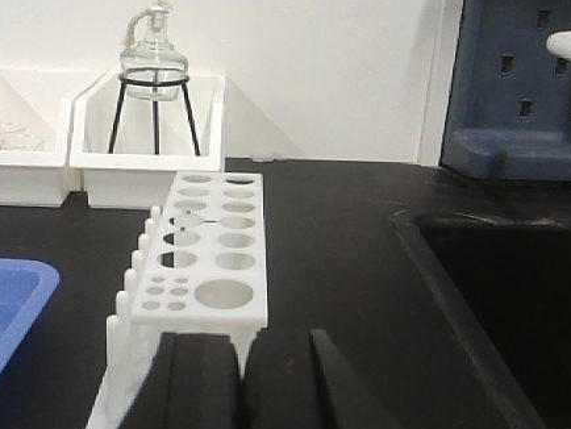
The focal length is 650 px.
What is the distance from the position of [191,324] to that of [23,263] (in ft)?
0.784

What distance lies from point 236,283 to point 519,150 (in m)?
0.569

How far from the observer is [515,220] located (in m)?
0.738

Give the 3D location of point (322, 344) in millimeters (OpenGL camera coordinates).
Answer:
(6, -22, -111)

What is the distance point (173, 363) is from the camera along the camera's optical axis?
0.336 feet

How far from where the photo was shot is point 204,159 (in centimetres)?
66.4

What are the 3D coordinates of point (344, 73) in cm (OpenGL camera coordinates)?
(7.8, 18.8, -87.1)

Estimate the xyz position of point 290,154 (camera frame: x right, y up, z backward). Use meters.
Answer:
(0.007, 0.084, -0.909)

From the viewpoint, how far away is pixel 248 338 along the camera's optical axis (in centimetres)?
31.9

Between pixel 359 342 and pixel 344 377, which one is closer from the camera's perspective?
pixel 344 377

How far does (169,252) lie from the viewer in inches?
15.10

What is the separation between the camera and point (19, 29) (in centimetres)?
82.1

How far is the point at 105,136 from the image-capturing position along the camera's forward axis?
2.475 ft

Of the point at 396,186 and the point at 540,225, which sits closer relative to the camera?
the point at 540,225

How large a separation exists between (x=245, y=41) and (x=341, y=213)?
280 mm

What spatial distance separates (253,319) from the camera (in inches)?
12.69

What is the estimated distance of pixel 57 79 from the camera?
83.7 cm

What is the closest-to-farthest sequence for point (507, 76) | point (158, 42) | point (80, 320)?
point (80, 320) → point (158, 42) → point (507, 76)

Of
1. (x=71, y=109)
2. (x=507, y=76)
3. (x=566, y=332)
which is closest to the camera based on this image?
(x=71, y=109)

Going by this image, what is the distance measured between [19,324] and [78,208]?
0.291m

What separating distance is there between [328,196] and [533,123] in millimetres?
310

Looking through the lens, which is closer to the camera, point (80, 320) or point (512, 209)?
point (80, 320)

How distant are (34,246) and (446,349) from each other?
375 millimetres
